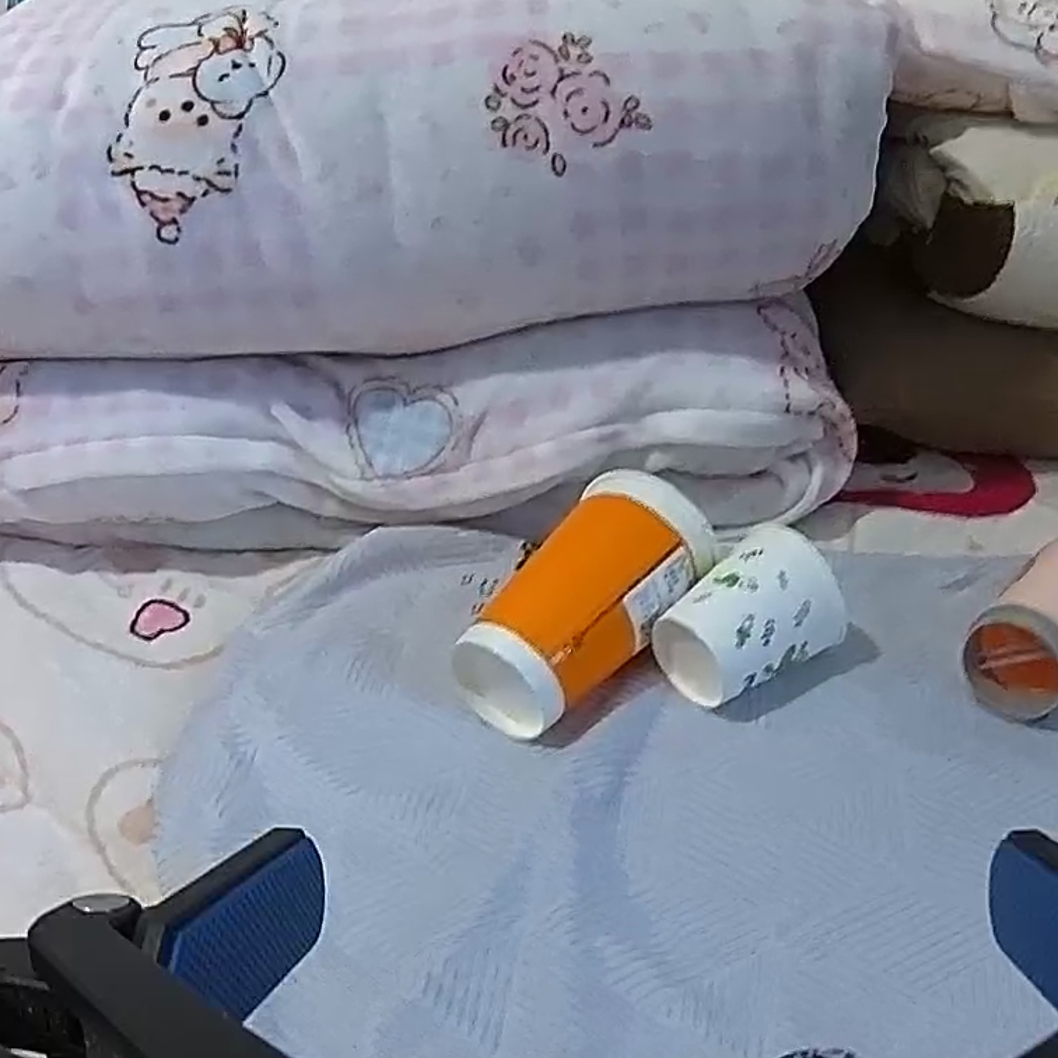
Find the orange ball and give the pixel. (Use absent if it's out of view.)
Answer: absent
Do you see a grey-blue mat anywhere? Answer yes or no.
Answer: Yes.
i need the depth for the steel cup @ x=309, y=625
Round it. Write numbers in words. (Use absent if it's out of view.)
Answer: absent
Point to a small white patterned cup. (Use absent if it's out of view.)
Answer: x=753, y=636
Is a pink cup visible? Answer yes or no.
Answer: Yes.
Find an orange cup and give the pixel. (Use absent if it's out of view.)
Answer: x=585, y=608
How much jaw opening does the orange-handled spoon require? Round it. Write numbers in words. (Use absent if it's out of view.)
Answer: absent
